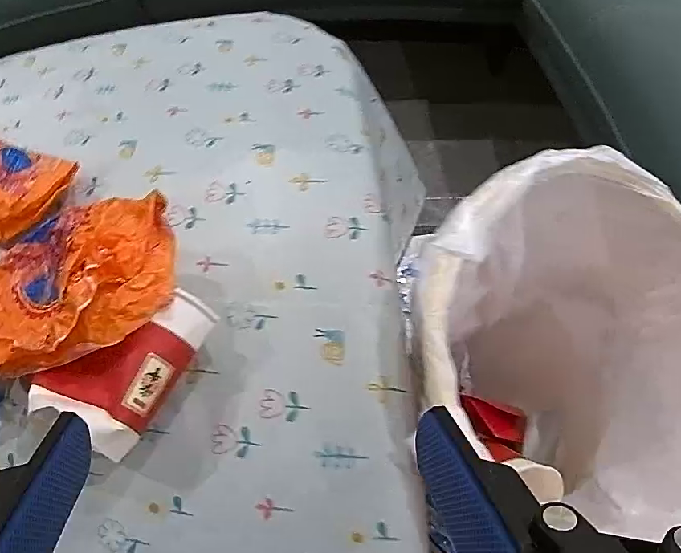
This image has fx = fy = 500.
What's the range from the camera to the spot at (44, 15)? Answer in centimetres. 66.7 centimetres
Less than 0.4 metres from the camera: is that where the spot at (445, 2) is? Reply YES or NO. NO
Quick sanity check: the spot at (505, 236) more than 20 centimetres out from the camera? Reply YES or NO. YES
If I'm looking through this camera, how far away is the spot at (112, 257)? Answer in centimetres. 21.5 centimetres
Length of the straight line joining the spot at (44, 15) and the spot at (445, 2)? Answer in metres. 0.718 metres
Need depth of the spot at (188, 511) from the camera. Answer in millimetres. 212 millimetres
